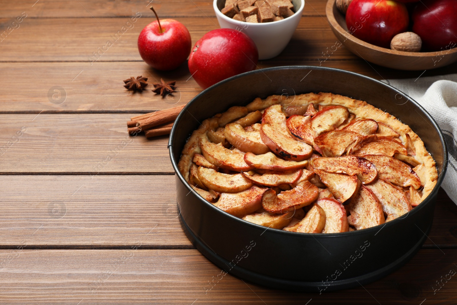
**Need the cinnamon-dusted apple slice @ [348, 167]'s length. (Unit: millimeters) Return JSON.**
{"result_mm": 61}

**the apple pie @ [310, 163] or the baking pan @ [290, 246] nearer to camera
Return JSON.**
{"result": "baking pan"}

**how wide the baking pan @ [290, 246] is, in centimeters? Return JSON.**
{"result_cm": 23.2}

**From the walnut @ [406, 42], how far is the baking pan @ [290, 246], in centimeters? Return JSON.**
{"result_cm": 31.5}

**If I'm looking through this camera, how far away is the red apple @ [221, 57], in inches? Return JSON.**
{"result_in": 26.2}

